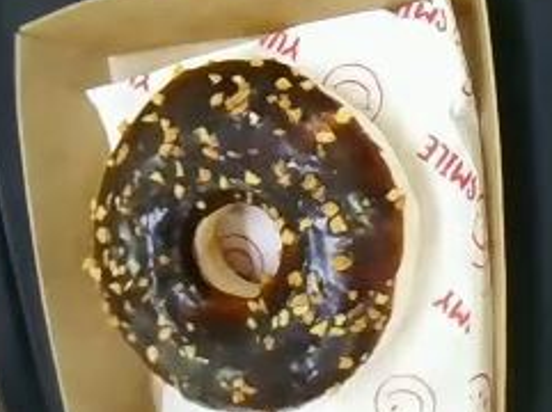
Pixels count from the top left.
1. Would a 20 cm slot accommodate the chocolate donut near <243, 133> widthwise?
yes
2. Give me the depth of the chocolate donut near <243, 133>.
around 19.7 cm
